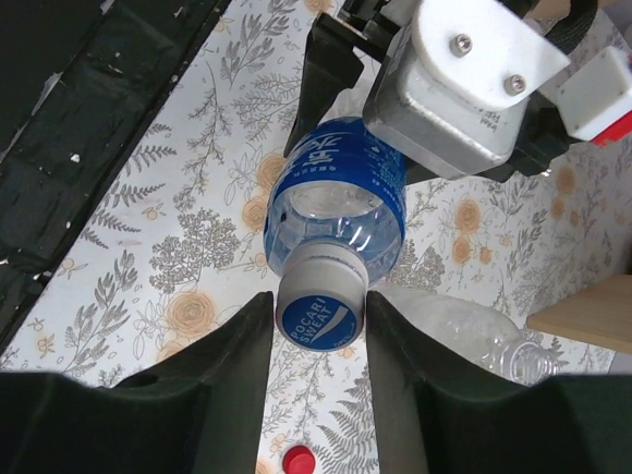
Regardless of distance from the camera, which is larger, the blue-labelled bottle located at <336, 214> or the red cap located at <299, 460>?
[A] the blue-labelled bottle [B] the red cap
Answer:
A
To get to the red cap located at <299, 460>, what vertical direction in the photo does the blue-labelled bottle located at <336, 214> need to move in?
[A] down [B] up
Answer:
A
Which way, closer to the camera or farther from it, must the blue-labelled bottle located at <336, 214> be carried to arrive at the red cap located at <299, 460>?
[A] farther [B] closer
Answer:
A
